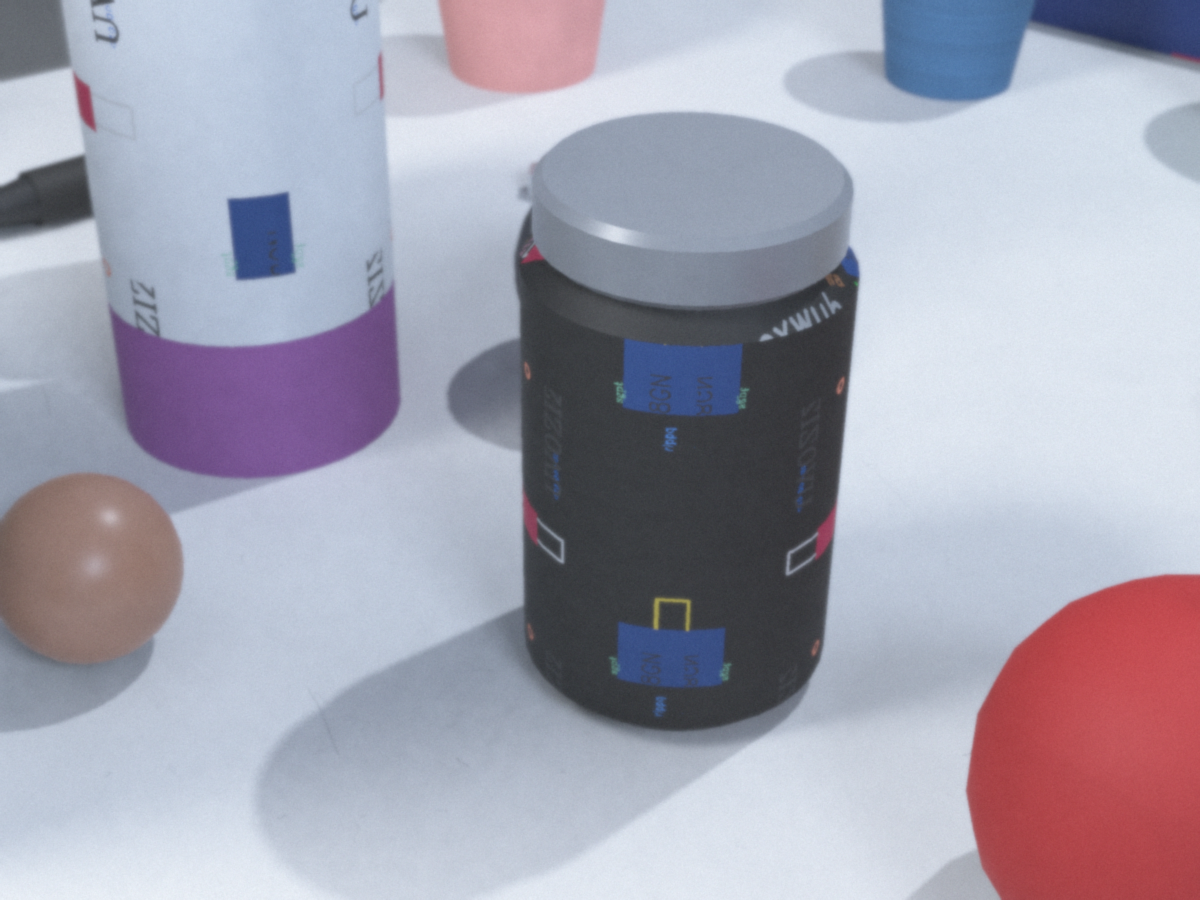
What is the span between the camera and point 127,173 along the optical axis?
1.451 feet

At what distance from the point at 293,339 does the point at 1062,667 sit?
8.79 inches

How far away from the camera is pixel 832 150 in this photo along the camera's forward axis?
665 millimetres

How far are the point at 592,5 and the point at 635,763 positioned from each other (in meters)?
0.385

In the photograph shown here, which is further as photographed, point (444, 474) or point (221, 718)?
point (444, 474)

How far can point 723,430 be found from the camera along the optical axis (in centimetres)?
35.3

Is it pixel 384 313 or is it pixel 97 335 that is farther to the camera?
pixel 97 335

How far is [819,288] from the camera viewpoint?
35.4 cm

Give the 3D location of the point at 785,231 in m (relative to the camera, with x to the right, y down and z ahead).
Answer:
(0.034, -0.040, 0.339)

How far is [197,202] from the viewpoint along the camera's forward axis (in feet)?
1.443

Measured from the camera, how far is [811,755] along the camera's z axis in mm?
396

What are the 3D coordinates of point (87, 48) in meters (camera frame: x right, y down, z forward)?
(-0.120, -0.094, 0.431)

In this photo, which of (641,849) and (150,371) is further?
(150,371)

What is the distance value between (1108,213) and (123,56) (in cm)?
34.5

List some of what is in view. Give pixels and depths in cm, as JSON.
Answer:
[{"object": "ball", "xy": [87, 568], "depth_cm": 39.3}]

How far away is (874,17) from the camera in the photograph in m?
0.782

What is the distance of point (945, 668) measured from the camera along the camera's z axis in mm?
421

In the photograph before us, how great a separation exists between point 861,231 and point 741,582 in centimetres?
26.1
